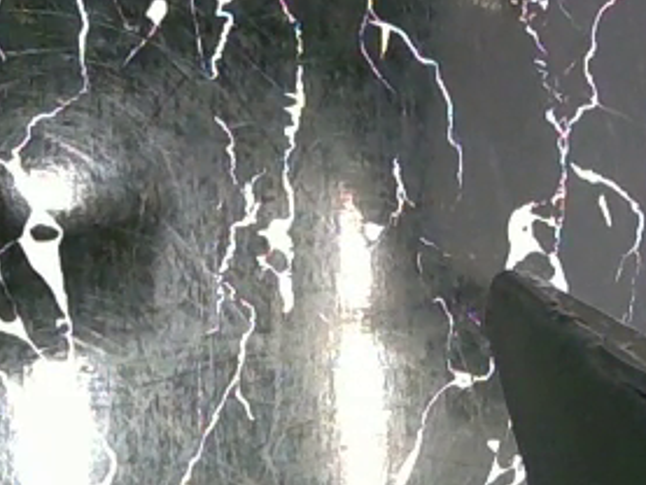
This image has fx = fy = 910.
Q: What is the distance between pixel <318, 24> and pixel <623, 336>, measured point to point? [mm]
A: 164 mm
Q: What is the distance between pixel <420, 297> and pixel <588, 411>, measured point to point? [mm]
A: 168 mm
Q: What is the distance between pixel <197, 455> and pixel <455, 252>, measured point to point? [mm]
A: 101 mm
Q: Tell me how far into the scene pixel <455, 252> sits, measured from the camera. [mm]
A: 289 mm
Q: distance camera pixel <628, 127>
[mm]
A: 318 mm
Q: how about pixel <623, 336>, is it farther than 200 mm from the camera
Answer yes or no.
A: no
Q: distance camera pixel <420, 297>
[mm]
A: 284 mm
